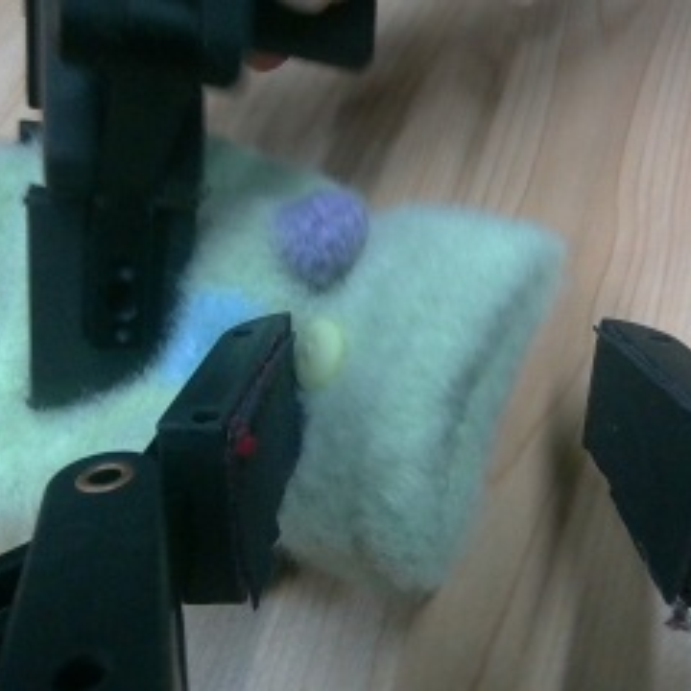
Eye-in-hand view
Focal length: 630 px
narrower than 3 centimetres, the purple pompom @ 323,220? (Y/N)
Y.
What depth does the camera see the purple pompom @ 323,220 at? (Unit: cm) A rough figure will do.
Roughly 10 centimetres.
